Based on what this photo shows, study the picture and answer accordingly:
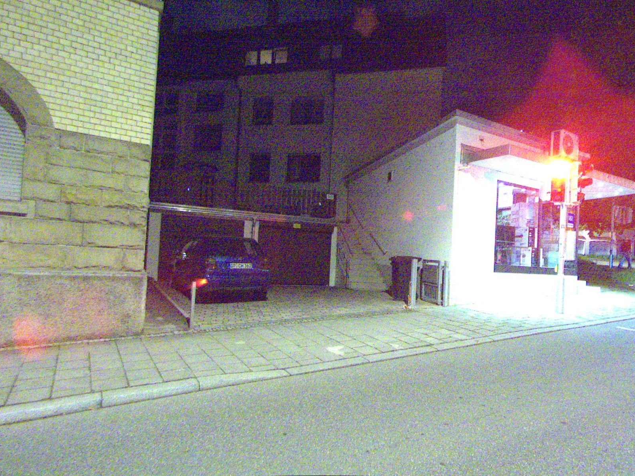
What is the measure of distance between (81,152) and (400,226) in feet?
27.4

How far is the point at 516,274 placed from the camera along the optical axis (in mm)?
10155

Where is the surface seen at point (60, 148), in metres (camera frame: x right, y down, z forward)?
(-3.37, -1.12, 5.18)

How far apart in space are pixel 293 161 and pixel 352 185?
199 inches

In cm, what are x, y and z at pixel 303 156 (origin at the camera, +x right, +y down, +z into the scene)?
(-68, -374, 1881)

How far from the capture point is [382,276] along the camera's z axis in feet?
40.9

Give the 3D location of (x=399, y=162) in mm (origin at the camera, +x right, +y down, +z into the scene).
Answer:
(2461, -2167, 11652)

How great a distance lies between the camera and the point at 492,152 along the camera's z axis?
8214mm

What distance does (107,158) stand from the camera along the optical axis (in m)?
5.46

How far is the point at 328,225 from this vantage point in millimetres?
13606

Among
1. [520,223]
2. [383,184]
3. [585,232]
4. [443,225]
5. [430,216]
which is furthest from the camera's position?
[585,232]

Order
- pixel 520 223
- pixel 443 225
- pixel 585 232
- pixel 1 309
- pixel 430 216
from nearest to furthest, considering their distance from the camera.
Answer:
pixel 1 309 → pixel 443 225 → pixel 430 216 → pixel 520 223 → pixel 585 232

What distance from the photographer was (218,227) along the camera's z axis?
41.2ft

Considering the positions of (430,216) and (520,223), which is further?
(520,223)

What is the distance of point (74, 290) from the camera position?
5.23 m

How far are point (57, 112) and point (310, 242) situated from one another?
9180 mm

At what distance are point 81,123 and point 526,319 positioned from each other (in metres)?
7.98

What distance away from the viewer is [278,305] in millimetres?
8016

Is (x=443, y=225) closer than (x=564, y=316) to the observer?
No

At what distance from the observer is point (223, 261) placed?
8004 mm

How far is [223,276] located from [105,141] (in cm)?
344

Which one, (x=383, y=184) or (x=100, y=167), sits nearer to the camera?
(x=100, y=167)

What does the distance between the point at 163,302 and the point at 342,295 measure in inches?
164
